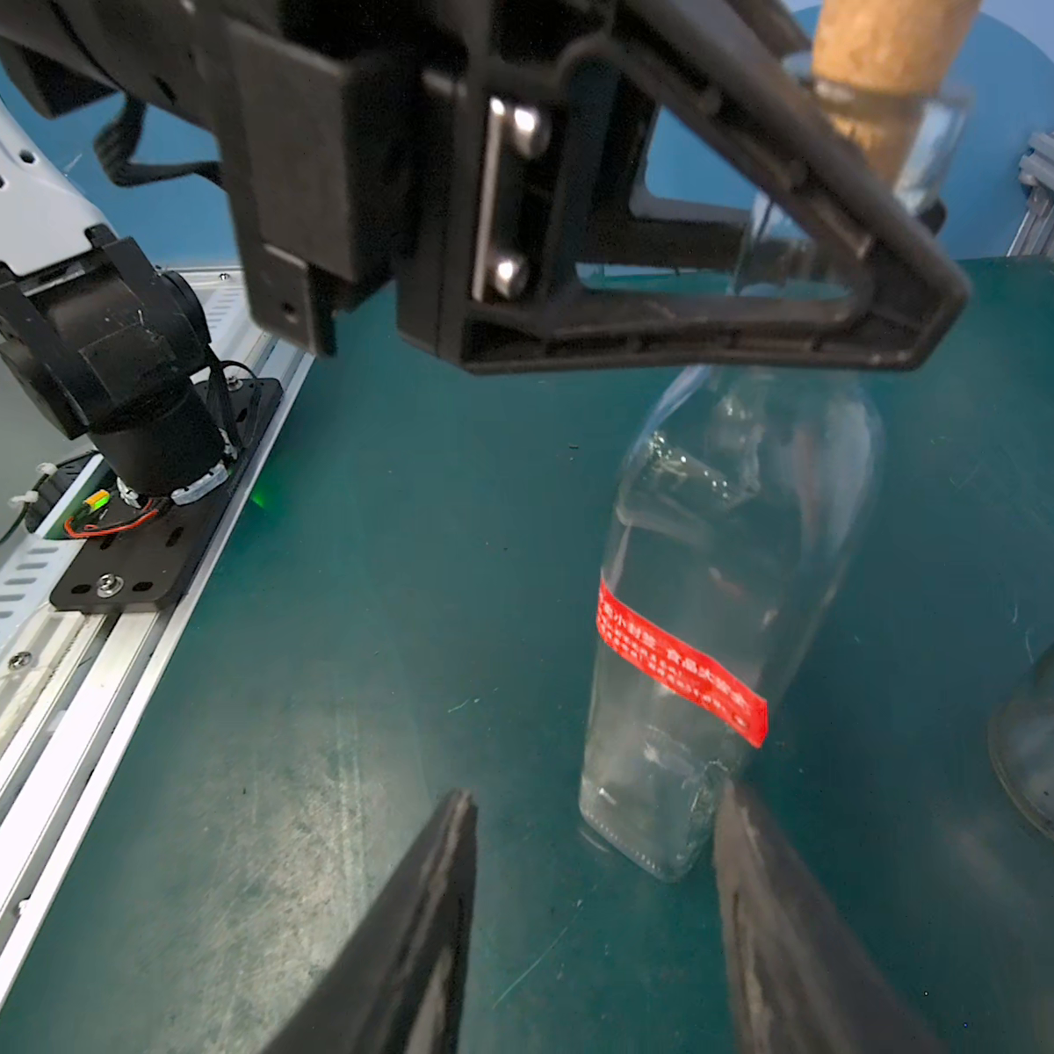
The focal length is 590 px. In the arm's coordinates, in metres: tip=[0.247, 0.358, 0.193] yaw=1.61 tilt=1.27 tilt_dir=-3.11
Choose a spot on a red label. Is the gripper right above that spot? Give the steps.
Red label: pixel (646, 646)
Where the gripper would land: (579, 1018)
Offset right in the image ≈ 0.015 m
Offset up in the image ≈ 0.049 m
Image right, in the arm's axes = (cos(yaw), sin(yaw)) = (cos(1.61), sin(1.61)) = (-0.039, 0.999)
Image up, in the arm's axes = (-sin(yaw), cos(yaw)) = (-0.999, -0.039)
Move = offset right * image right + offset up * image up = 0.015 * (-0.039, 0.999) + 0.049 * (-0.999, -0.039) = (-0.050, 0.013) m
Goal = tip + move = (0.247, 0.358) + (-0.050, 0.013) = (0.197, 0.371) m
Length of the move = sqrt((-0.050)^2 + 0.013^2) = 0.052 m
Lined up (within 0.02 m)? 0.052 >= 0.02, so no
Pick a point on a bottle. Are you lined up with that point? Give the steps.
Bottle: pixel (756, 451)
Where the gripper would land: (579, 1018)
Offset right in the image ≈ 0.032 m
Offset up in the image ≈ 0.056 m
Image right, in the arm's axes = (cos(yaw), sin(yaw)) = (cos(1.61), sin(1.61)) = (-0.039, 0.999)
Image up, in the arm's axes = (-sin(yaw), cos(yaw)) = (-0.999, -0.039)
Move = offset right * image right + offset up * image up = 0.032 * (-0.039, 0.999) + 0.056 * (-0.999, -0.039) = (-0.057, 0.030) m
Goal = tip + move = (0.247, 0.358) + (-0.057, 0.030) = (0.190, 0.388) m
Length of the move = sqrt((-0.057)^2 + 0.030^2) = 0.064 m
Lined up (within 0.02 m)? 0.064 >= 0.02, so no
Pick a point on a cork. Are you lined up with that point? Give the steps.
Cork: pixel (885, 46)
Where the gripper would land: (579, 1018)
Offset right in the image ≈ 0.039 m
Offset up in the image ≈ 0.065 m
Image right, in the arm's axes = (cos(yaw), sin(yaw)) = (cos(1.61), sin(1.61)) = (-0.039, 0.999)
Image up, in the arm's axes = (-sin(yaw), cos(yaw)) = (-0.999, -0.039)
Move = offset right * image right + offset up * image up = 0.039 * (-0.039, 0.999) + 0.065 * (-0.999, -0.039) = (-0.066, 0.036) m
Goal = tip + move = (0.247, 0.358) + (-0.066, 0.036) = (0.181, 0.394) m
Length of the move = sqrt((-0.066)^2 + 0.036^2) = 0.075 m
Lined up (within 0.02 m)? 0.075 >= 0.02, so no
